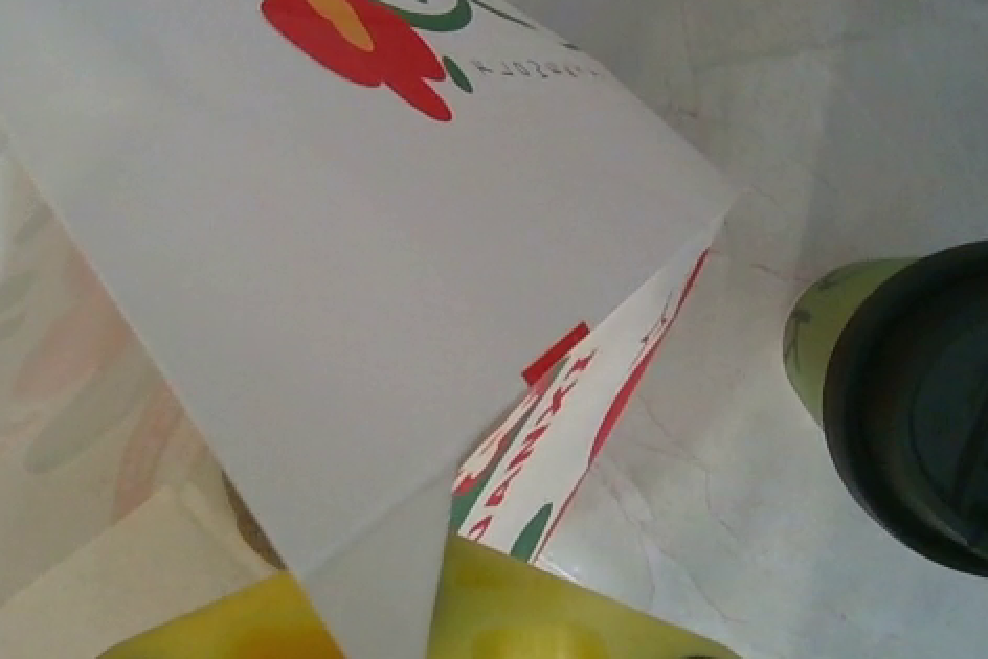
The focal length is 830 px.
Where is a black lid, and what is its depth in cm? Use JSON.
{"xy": [957, 371], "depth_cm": 20.3}
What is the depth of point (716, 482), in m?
0.332
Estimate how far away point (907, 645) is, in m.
0.324
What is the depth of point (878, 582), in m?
0.324
